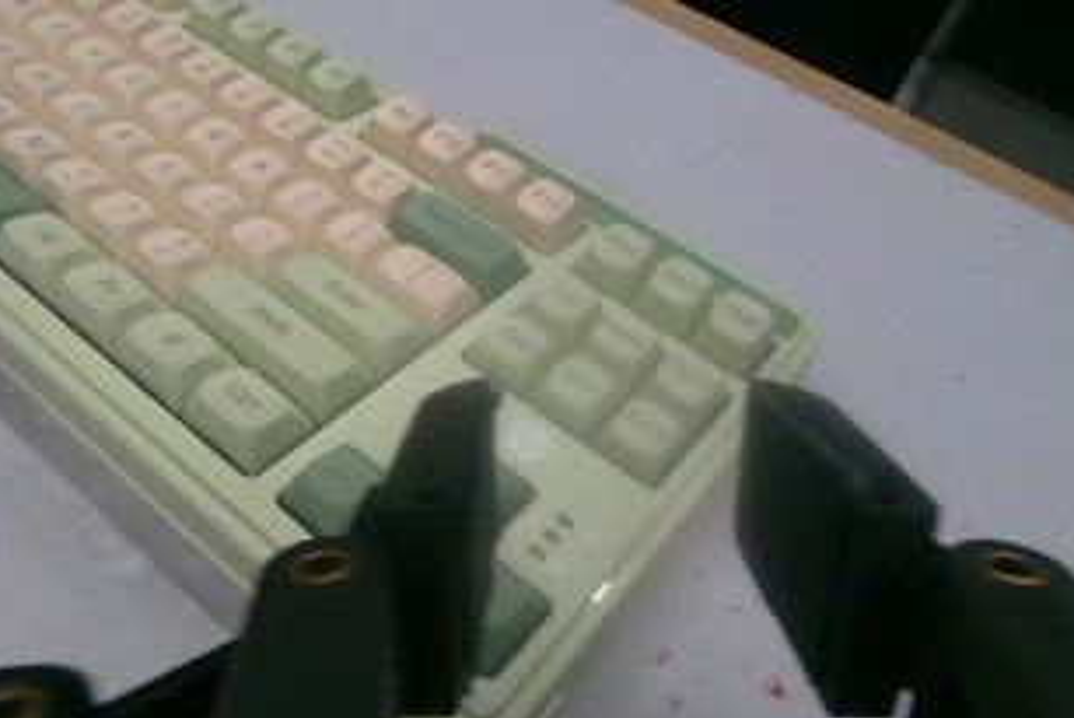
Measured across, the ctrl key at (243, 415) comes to 2.2 cm.
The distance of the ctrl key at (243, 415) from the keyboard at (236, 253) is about 5.5 cm.
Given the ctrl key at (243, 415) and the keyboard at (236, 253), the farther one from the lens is the keyboard.
